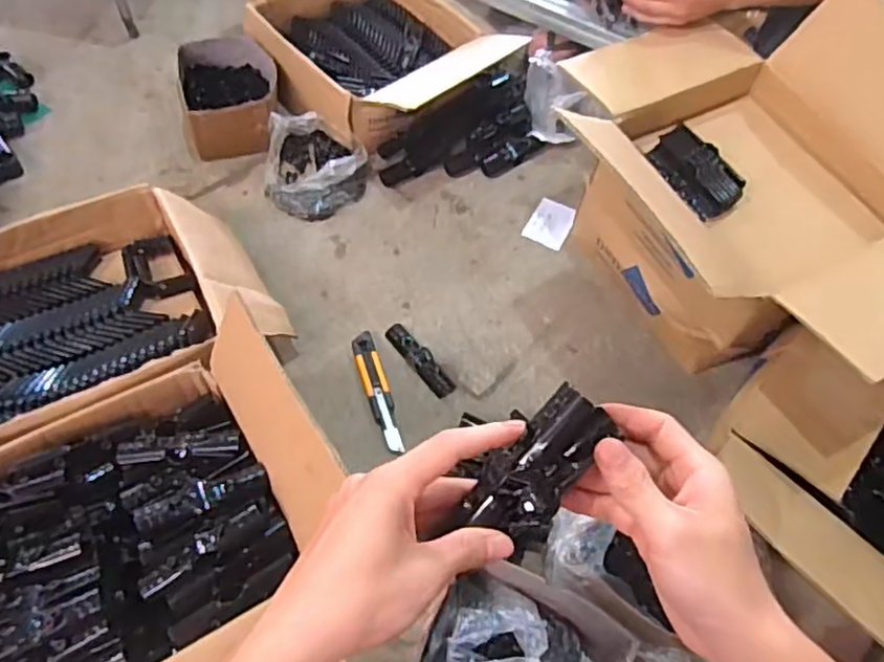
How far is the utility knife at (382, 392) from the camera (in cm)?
95.5
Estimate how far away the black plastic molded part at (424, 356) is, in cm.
99.0
